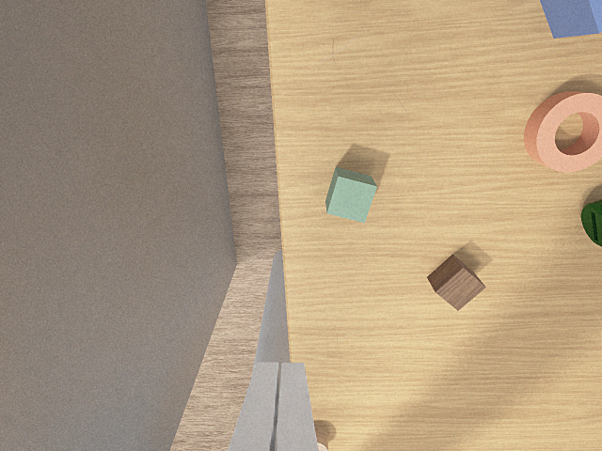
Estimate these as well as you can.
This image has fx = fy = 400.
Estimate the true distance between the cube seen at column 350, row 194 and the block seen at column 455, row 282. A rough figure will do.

Approximately 12 cm

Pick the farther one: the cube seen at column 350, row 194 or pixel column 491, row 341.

Pixel column 491, row 341

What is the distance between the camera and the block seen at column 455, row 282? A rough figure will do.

Approximately 33 cm

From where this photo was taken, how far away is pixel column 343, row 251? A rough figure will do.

Approximately 35 cm

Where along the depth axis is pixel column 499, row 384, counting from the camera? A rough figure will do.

Approximately 41 cm

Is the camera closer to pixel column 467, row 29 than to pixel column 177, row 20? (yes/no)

Yes

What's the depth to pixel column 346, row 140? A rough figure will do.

Approximately 32 cm

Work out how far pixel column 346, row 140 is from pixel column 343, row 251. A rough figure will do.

Approximately 10 cm

